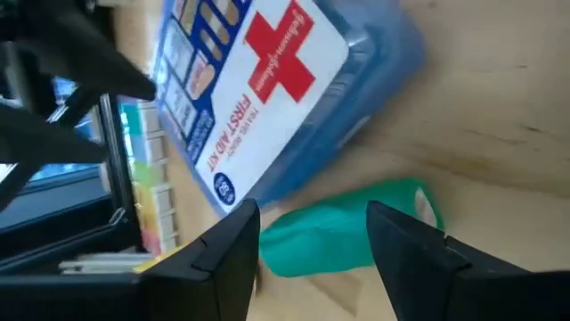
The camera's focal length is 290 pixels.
In the wrist camera image, the vertical offset of the green roll seen at (343, 238) from the gripper's pointing line is 0.03 m down.
In this image, the green roll seen at (343, 238) sits on the gripper's right.
The z-distance from the camera to the green roll seen at (343, 238) is 0.14 m.
